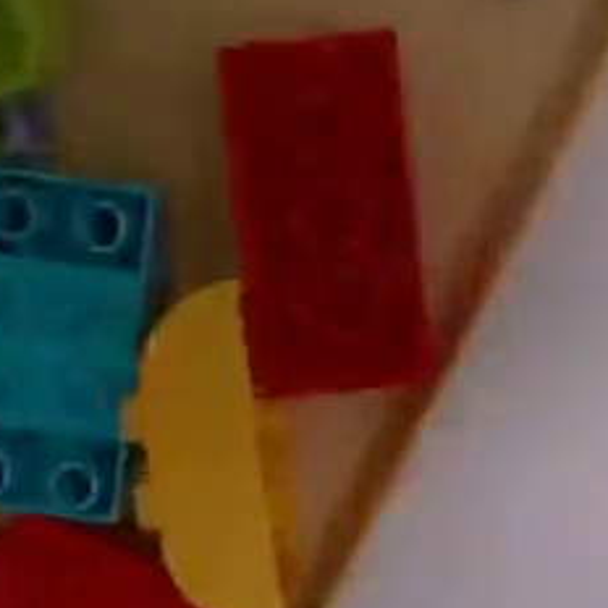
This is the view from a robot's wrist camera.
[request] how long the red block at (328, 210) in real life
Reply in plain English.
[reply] Probably 6.4 centimeters.
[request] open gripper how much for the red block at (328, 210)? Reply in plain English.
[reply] Somewhere near 3.3 centimeters.
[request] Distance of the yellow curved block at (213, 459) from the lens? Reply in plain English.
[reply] Its depth is about 18.2 centimeters.
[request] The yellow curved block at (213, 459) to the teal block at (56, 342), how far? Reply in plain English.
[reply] Roughly 3.7 centimeters.
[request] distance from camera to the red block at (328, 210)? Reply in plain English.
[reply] Around 18.6 centimeters.
